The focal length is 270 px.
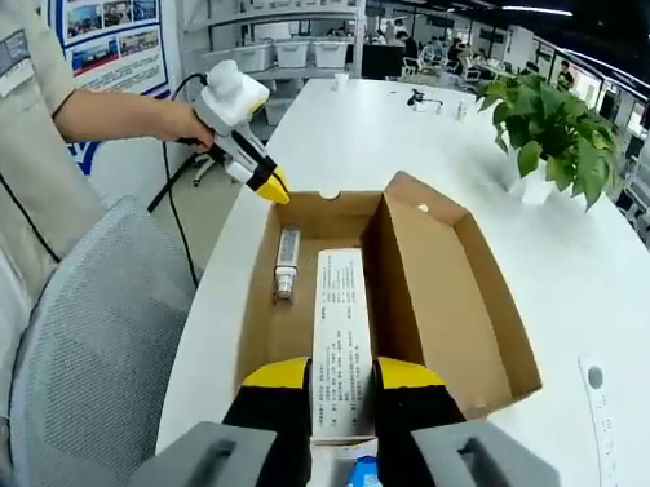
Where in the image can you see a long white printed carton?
(343, 335)

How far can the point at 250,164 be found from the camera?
1.051 feet

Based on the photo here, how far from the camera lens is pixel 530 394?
0.618 ft

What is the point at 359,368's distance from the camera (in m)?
0.108

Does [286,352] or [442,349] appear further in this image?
[286,352]

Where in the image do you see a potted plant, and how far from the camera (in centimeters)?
[549, 129], 35.3 centimeters

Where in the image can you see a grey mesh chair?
[84,375]

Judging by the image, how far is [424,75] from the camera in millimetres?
4417

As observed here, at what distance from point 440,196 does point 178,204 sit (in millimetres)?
1903

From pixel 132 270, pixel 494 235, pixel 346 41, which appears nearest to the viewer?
pixel 132 270

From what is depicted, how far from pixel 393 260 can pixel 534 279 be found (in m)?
0.278

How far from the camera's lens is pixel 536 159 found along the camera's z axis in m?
0.369

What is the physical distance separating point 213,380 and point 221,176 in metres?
2.026

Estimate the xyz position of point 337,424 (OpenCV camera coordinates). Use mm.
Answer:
(4, 71, 89)

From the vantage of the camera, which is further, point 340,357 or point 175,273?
point 175,273

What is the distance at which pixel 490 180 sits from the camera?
1.892ft

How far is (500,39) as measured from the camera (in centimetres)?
383.3

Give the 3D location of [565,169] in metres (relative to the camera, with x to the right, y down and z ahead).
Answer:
(0.462, -0.143, 0.359)

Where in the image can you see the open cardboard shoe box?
[428, 284]

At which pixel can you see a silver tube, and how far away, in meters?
(287,265), 0.356 meters

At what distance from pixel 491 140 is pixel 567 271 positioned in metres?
0.608

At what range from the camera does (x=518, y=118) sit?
0.400 metres
